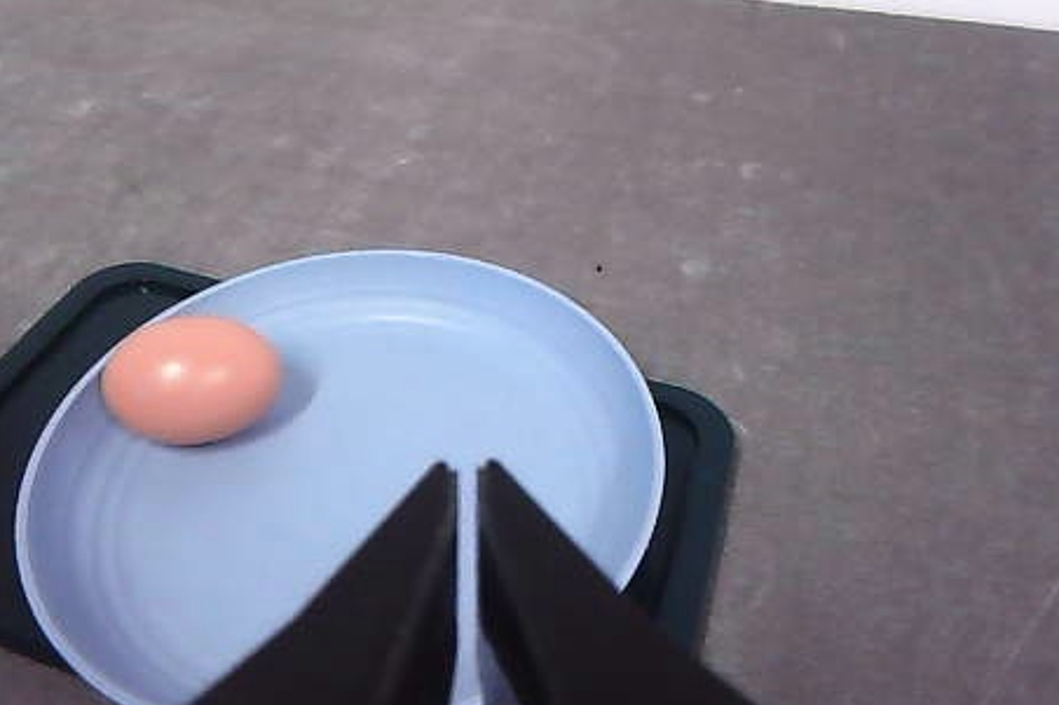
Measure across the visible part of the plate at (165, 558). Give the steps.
Actual span: about 19.5 cm
Edge pixels: (18, 491), (660, 480)
Span in pixels = sqrt((660 - 18)^2 + (491 - 480)^2) = 642 px
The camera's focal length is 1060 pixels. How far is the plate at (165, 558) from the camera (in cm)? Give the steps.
Depth = focal length * actual span / span in pixels = 1060 * 19.5 / 642 = 32.2 cm
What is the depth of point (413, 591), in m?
0.090
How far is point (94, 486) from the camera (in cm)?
34.7
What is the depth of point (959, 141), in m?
0.538
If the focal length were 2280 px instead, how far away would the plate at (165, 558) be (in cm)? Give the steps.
Depth = focal length * actual span / span in pixels = 2280 * 19.5 / 642 = 69.3 cm
